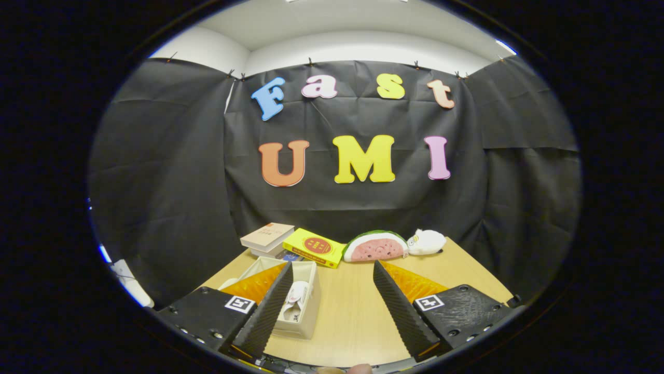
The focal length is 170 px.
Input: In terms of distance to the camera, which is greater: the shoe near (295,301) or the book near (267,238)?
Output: The book
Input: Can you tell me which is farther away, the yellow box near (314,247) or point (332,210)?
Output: Point (332,210)
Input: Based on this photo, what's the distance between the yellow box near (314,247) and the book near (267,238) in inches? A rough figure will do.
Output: 9 in
